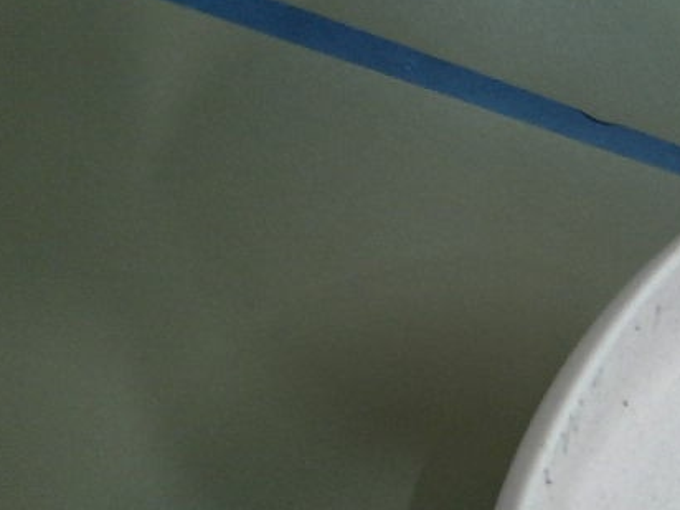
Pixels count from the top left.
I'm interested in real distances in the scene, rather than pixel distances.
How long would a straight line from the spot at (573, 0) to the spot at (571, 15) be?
0.2 in
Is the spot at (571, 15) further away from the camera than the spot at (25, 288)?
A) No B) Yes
B
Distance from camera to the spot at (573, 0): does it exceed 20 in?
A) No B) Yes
A
